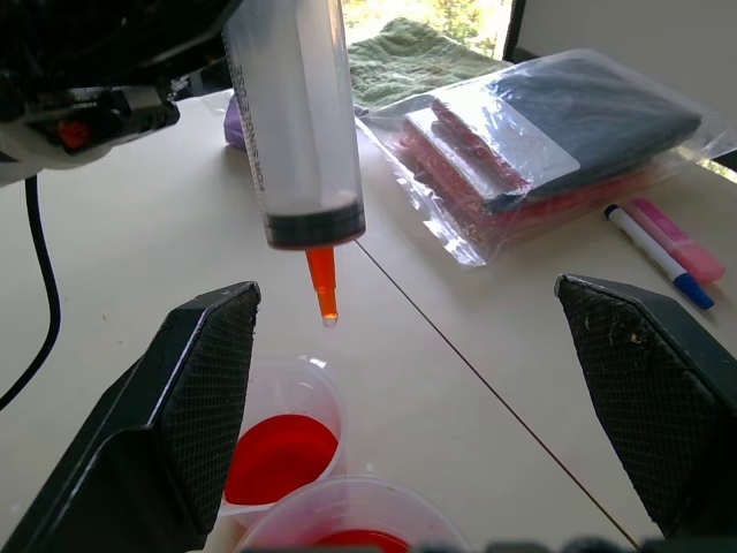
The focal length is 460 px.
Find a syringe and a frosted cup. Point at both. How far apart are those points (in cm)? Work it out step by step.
Syringe: pixel (285, 45), depth ≈ 13.1 cm
Frosted cup: pixel (343, 498), depth ≈ 18.5 cm
Gap in the image plane ≈ 15.8 cm
Depth gap = 18.5 − 13.1 = 5.4 cm
Distance = √(gap in the image plane² + depth gap²) = √(15.8² + 5.4²) = 16.7 cm
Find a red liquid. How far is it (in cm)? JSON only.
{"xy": [265, 448], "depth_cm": 25.6}
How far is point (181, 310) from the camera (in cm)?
7.4
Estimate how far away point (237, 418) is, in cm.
8.4
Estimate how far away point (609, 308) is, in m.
0.080
